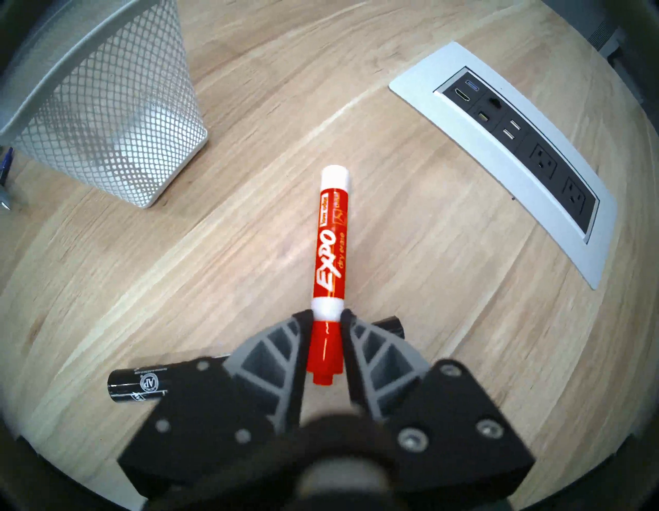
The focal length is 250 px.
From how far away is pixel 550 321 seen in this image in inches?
6.14

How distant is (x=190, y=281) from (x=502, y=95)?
30.5 cm

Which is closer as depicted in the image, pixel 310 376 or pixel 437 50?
pixel 310 376

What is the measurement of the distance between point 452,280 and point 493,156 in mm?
111

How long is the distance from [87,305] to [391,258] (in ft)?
0.66

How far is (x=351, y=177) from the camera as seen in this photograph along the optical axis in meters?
0.17

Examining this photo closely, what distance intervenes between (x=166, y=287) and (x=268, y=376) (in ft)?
0.33

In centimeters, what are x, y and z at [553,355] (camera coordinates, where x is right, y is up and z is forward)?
(16.6, -7.7, 15.0)

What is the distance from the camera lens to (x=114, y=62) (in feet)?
0.23

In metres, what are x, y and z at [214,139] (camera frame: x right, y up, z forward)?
(-0.079, 0.078, 0.170)

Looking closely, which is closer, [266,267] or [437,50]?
[266,267]

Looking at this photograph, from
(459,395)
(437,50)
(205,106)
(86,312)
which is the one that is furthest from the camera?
(437,50)

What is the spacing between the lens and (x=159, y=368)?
0.12m

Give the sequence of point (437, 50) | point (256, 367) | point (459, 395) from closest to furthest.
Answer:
point (459, 395) < point (256, 367) < point (437, 50)

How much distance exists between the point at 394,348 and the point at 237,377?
0.05 m

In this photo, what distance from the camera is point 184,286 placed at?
0.14 meters

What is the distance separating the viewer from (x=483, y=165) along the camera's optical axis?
181 millimetres

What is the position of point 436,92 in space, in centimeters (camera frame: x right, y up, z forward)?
(9.3, 13.2, 19.5)

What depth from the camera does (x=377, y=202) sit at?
16.7cm

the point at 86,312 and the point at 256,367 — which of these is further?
the point at 86,312

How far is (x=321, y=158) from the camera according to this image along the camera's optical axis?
17.2 centimetres

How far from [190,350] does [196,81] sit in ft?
0.66

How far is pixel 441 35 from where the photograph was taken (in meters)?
0.22
